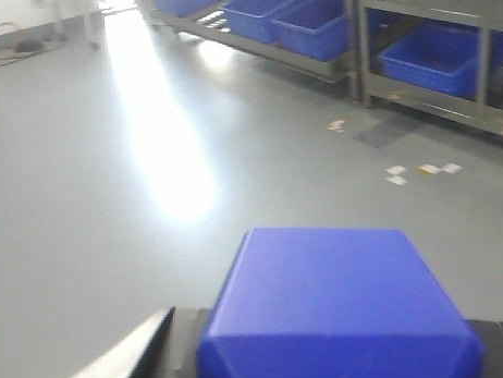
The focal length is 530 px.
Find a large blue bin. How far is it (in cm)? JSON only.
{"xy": [339, 358], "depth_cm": 8.2}
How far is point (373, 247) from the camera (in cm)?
11.8
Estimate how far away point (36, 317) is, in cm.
161.0
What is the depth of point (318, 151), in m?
2.296
